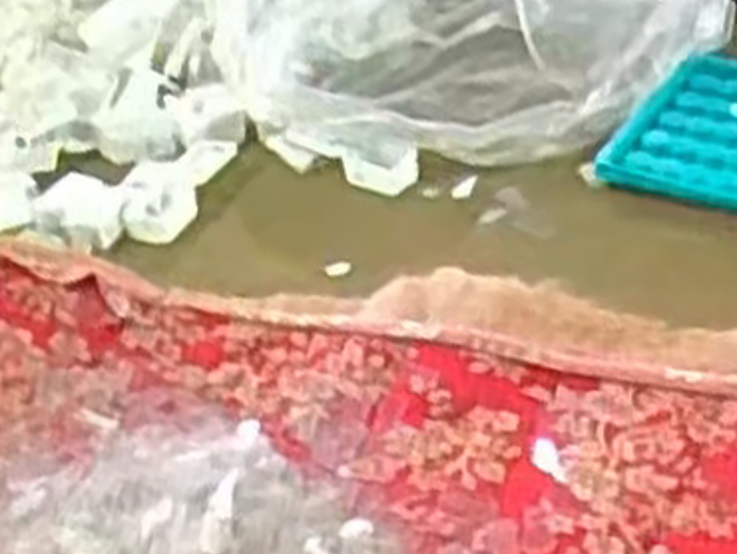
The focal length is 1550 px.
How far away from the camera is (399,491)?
1.483ft

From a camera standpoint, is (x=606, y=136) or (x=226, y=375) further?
(x=606, y=136)

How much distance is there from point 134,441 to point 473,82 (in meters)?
0.23

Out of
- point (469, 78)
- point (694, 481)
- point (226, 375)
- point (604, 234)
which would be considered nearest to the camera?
point (694, 481)

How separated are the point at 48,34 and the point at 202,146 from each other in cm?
9.4

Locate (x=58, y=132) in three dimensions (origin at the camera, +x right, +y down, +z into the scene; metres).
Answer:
(-0.125, -0.059, 0.645)

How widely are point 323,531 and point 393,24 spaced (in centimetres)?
27.5

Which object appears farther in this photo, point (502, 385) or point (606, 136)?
point (606, 136)

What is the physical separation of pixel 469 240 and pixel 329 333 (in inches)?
3.67

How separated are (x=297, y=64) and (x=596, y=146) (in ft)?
0.46

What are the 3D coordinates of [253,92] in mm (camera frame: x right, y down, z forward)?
(-45, -73, 620)

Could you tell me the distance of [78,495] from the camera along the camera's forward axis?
45.9cm

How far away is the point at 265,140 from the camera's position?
626mm

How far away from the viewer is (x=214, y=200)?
605 mm

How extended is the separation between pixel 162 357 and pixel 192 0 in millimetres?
206

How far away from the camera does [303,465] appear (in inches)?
18.21

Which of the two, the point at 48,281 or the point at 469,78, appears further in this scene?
the point at 469,78

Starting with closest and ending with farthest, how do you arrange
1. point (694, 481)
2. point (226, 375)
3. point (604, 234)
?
point (694, 481) → point (226, 375) → point (604, 234)

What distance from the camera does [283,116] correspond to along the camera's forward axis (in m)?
0.61

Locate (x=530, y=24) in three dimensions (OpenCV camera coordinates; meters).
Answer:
(0.066, -0.103, 0.632)

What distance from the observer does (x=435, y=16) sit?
2.118ft

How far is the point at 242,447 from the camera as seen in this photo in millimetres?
471

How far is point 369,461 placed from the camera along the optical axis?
0.46m
